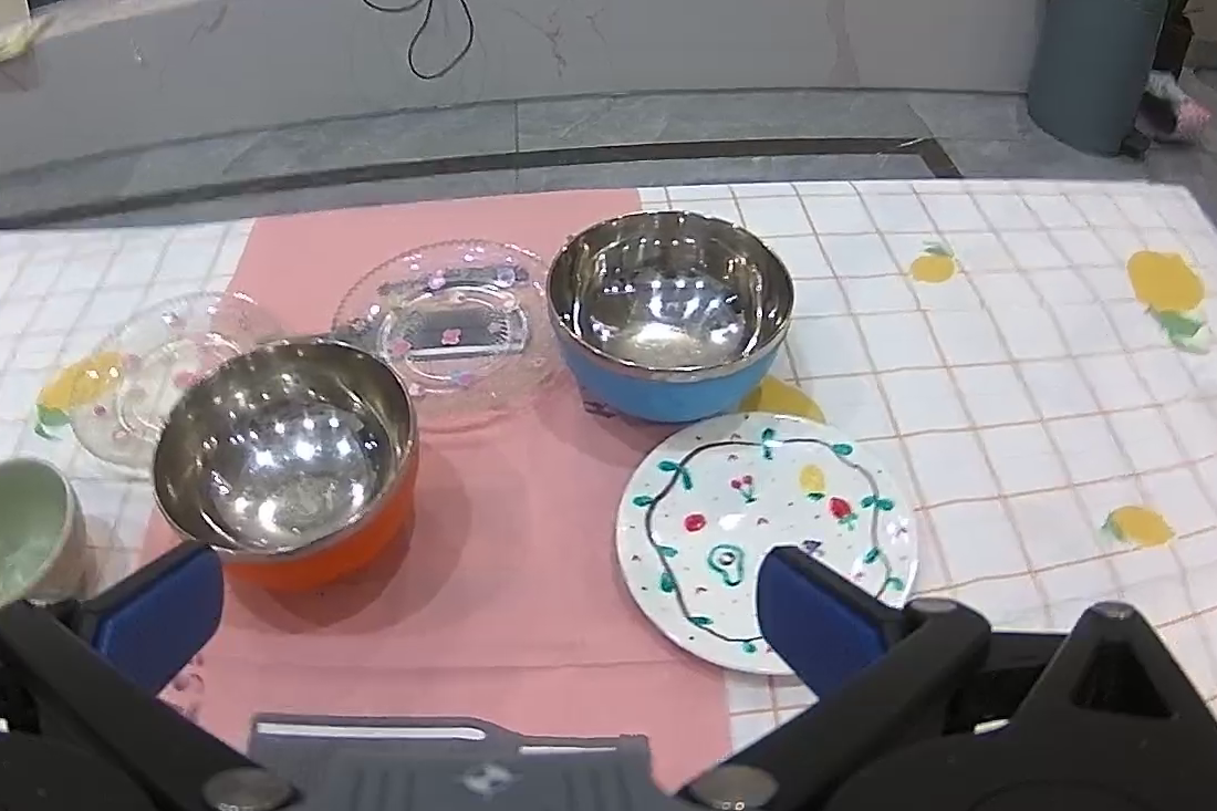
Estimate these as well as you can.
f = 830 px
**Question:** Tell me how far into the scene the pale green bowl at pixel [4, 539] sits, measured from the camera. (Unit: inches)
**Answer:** 15.9 in

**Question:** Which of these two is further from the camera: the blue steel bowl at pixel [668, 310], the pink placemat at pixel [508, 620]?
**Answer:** the blue steel bowl

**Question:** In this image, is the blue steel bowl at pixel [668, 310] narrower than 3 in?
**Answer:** no

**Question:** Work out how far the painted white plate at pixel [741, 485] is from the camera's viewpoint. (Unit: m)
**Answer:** 0.408 m

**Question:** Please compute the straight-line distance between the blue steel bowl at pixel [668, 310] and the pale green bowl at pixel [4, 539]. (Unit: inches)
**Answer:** 15.7 in

